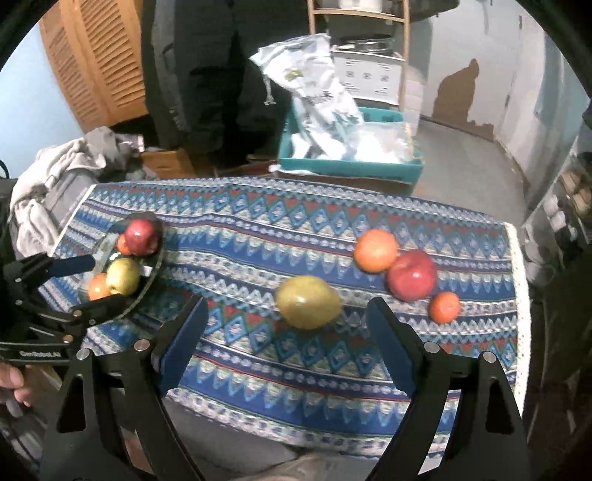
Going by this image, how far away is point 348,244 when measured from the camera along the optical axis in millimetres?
354

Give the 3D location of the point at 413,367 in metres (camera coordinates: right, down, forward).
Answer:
(0.044, 0.044, 0.061)

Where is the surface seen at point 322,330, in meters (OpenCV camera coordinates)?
(0.048, 0.123, 0.288)

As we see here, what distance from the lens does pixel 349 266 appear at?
0.336 metres

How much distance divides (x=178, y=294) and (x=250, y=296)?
0.112m

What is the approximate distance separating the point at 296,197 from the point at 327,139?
9.36 inches

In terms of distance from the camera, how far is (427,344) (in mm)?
69

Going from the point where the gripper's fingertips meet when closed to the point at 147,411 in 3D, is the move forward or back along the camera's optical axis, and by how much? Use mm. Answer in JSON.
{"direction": "back", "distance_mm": 87}

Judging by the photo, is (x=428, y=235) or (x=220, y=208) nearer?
(x=428, y=235)

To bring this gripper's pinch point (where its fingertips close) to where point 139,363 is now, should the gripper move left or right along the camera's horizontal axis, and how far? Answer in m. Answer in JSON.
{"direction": "left", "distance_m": 0.053}

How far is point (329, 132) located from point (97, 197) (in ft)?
2.225

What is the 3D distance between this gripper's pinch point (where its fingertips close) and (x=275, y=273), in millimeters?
211

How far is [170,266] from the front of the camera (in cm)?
35.9

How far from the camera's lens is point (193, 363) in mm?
255

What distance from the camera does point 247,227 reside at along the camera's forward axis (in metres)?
0.376

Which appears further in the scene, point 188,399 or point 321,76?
point 321,76

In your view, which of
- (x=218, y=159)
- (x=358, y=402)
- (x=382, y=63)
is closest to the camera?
(x=358, y=402)

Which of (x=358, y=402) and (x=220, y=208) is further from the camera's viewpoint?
(x=220, y=208)

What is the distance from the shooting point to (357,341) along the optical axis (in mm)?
273

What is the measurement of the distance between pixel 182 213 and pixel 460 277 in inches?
20.86

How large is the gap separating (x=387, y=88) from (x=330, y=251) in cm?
57.4

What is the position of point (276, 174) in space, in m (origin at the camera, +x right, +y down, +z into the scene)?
(-0.025, -0.160, 0.551)

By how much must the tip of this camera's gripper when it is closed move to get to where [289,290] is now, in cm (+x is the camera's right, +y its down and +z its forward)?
(0.2, 2.3, 13.2)

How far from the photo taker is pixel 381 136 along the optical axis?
0.473m

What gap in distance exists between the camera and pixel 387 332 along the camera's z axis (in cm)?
8.4

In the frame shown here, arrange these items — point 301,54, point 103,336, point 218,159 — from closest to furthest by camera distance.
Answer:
point 103,336, point 301,54, point 218,159

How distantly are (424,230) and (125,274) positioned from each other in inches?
20.02
